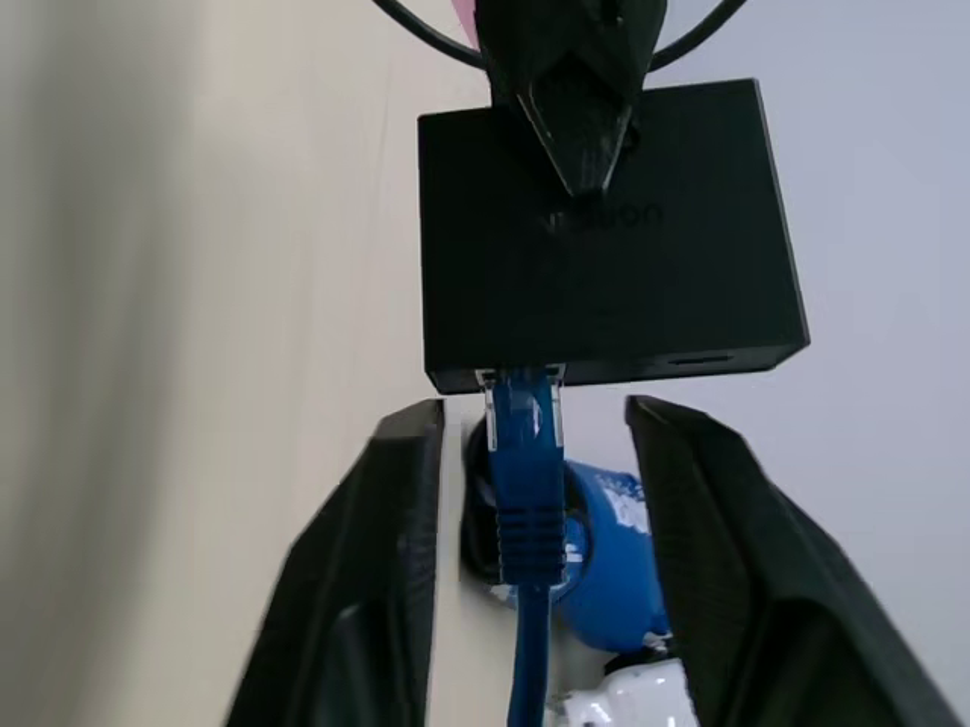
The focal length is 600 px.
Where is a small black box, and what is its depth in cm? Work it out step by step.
Location: (664, 279)
Edge pixels: (421, 261), (784, 221)
Apparent size = sqrt((784 - 421)^2 + (261 - 221)^2) = 365 px
True size ≈ 6.3 cm
Depth = focal length * true size / apparent size = 600 * 6.3 / 365 = 10.4 cm
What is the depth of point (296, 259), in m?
0.324
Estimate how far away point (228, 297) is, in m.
0.272
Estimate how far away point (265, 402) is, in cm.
28.0
